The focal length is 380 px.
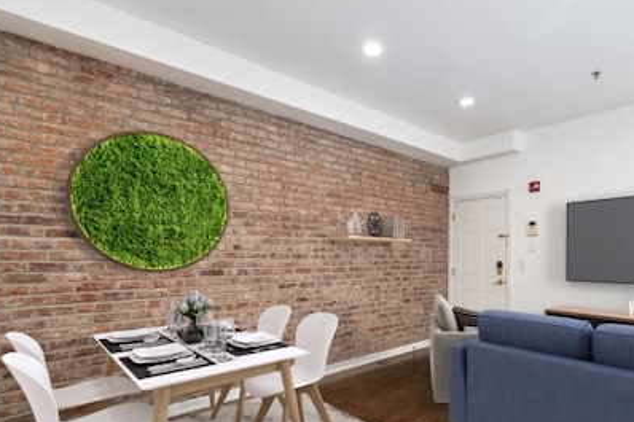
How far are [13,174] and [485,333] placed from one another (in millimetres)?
3063

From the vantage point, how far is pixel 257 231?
364 cm

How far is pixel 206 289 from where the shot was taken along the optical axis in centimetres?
332

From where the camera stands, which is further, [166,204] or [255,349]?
[166,204]

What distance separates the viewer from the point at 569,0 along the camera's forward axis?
2.25 metres

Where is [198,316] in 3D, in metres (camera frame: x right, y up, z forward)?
(-0.70, -0.67, 2.47)

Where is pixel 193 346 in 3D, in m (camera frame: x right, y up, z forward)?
(-0.69, -0.80, 2.31)

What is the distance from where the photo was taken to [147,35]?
9.94ft

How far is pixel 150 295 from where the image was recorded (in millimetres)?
3106

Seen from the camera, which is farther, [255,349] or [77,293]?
[77,293]

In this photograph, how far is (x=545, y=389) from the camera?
172 cm

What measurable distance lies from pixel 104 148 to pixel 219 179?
2.57ft

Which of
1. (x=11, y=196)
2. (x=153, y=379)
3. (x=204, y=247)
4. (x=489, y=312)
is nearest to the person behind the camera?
(x=153, y=379)

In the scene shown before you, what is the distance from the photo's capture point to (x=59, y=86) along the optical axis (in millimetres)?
2982

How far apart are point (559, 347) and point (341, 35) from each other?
2.50 metres

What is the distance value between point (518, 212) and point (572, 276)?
1.06m

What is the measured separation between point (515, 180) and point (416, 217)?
1338mm

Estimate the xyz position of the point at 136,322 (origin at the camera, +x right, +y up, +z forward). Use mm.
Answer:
(-1288, -850, 3033)

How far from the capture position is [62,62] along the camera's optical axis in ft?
9.90

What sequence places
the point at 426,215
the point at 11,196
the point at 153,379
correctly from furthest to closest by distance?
the point at 426,215
the point at 11,196
the point at 153,379

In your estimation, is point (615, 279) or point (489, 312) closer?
point (489, 312)

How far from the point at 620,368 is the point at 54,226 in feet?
11.2

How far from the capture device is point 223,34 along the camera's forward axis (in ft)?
10.1
